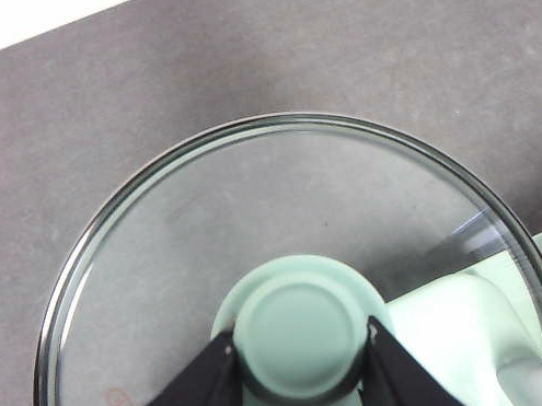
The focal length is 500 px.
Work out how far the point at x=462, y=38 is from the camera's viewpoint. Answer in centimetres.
45.7 cm
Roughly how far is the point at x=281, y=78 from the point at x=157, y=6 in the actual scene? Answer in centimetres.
14.6 cm
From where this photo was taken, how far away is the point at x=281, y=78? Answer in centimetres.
45.7 cm
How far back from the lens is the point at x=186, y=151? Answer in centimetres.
16.7 cm
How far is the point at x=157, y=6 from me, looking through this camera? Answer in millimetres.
495 mm
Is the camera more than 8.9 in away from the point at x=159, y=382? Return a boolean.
True
